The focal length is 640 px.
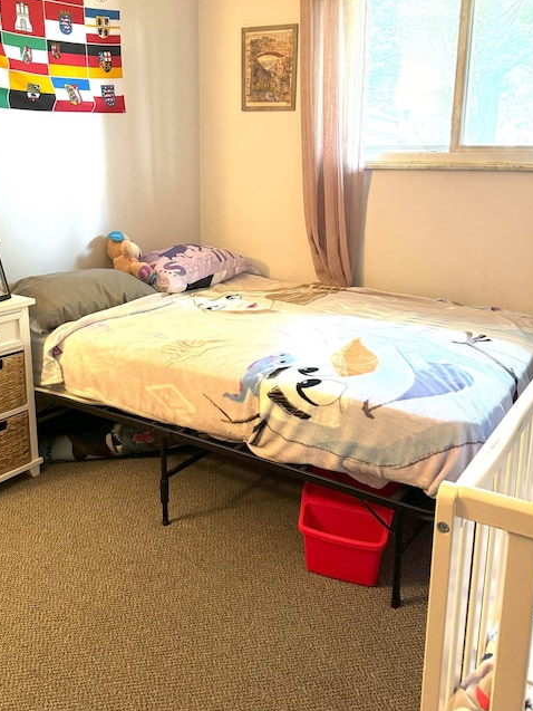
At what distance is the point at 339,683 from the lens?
177 cm

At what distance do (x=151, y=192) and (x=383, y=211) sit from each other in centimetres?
128

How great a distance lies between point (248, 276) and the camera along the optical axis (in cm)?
370

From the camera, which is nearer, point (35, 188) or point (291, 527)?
point (291, 527)

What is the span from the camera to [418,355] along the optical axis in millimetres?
2309

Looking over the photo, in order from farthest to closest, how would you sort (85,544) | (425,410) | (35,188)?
(35,188) → (85,544) → (425,410)

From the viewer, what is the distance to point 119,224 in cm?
341

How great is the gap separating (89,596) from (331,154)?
230 cm

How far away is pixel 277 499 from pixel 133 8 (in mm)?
2543

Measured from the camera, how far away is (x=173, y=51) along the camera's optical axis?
11.4 ft

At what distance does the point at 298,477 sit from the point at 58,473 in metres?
1.24

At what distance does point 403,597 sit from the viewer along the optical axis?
6.85ft

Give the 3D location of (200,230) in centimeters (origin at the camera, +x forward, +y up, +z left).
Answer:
(395, 78, 41)

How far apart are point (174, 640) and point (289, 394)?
30.9 inches

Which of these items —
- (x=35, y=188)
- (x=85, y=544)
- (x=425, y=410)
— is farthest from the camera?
(x=35, y=188)

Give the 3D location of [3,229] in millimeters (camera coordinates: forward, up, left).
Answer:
(2822, 564, 1175)

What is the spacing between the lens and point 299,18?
3.27m

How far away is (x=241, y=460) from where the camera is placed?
7.36 feet

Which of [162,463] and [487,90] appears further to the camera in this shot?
[487,90]

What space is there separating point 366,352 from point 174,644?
3.75 ft

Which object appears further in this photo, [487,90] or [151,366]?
[487,90]

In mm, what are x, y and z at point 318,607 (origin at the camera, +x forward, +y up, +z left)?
(2045, -774, -159)

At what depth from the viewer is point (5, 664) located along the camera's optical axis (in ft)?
5.91
